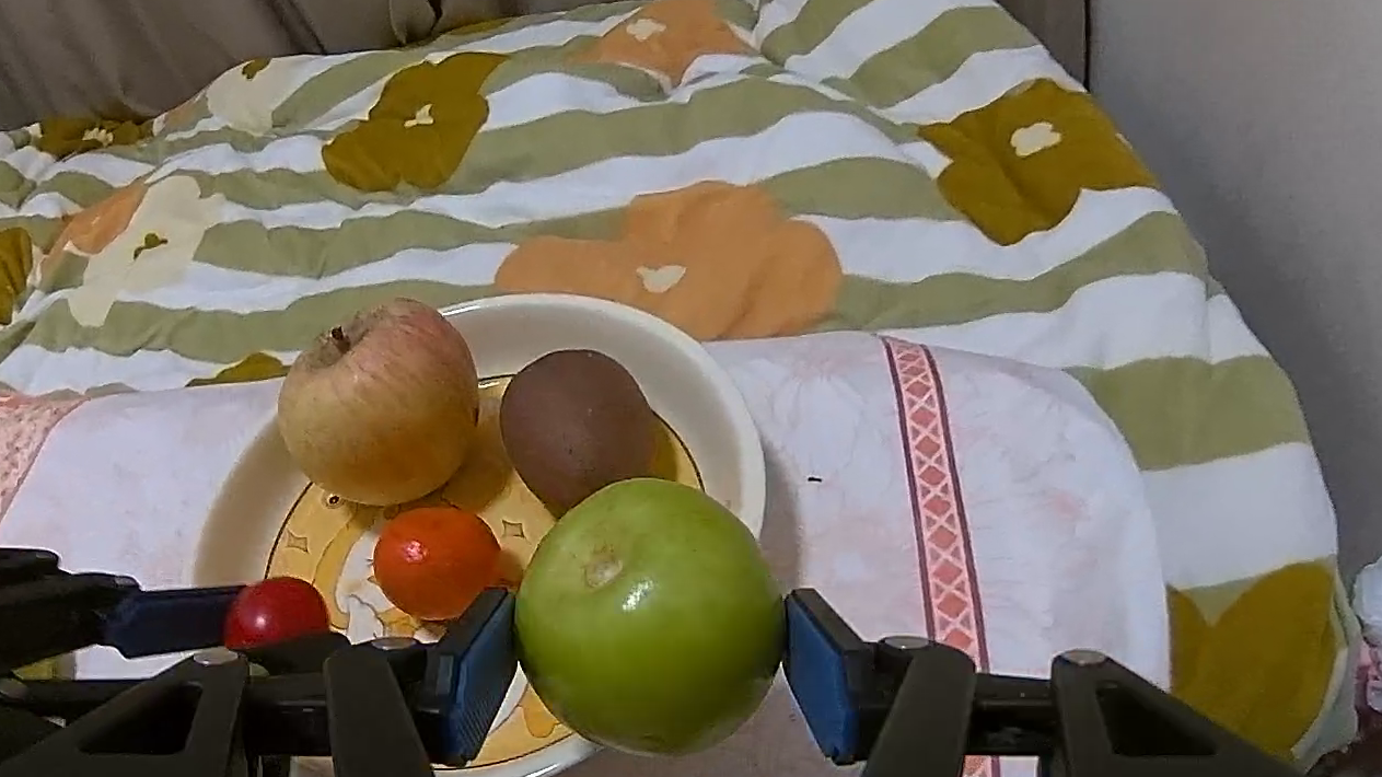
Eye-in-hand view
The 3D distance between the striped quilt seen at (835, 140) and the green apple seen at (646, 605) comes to 66.2 cm.
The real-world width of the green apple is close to 4.4 cm.
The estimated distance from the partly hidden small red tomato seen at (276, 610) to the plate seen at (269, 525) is 9.6 cm.
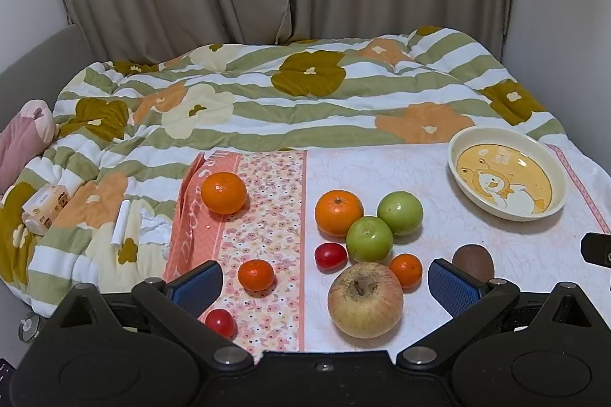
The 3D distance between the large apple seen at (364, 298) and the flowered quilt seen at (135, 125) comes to 103.6 cm.
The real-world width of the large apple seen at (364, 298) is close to 6.9 cm.
